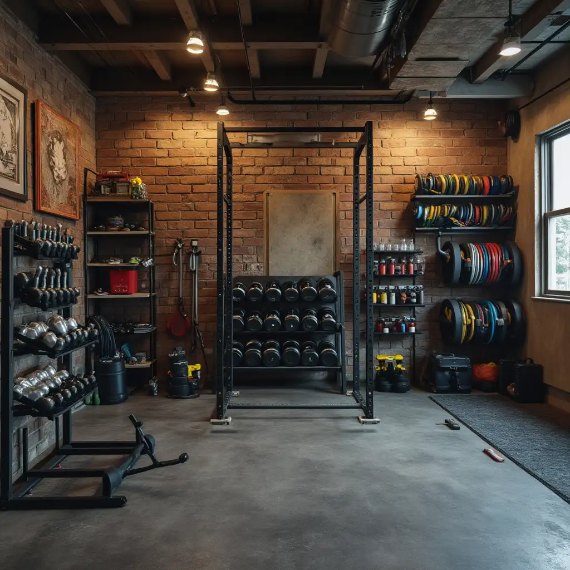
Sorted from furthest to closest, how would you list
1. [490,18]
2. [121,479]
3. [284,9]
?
[284,9] > [490,18] > [121,479]

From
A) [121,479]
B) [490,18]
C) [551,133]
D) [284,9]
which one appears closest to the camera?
[121,479]

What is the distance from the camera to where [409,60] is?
4652mm

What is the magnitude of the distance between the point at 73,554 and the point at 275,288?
11.3ft

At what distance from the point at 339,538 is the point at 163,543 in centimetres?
90

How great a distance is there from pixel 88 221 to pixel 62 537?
4.09 metres

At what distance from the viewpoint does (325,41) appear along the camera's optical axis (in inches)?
188

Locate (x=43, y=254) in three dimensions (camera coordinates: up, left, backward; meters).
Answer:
(0.20, 1.60, -3.40)

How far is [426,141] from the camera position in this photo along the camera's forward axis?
254 inches

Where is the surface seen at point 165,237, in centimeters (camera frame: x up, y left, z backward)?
(59, 149, -640)

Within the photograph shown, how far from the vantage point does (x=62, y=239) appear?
12.7ft

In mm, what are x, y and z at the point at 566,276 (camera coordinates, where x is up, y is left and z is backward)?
(88, -2875, -5254)

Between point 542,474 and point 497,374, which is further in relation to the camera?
point 497,374

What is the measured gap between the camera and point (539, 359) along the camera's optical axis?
5621 mm

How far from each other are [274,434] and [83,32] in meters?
4.10

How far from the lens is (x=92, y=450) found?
3818mm

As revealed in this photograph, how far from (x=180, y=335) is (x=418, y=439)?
3.24 m

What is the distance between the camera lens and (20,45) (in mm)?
4340

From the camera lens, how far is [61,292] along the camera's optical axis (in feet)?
11.8

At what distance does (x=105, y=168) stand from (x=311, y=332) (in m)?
3.33

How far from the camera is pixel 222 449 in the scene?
4.05m

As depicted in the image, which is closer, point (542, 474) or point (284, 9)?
point (542, 474)

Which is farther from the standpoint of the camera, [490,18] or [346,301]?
[346,301]
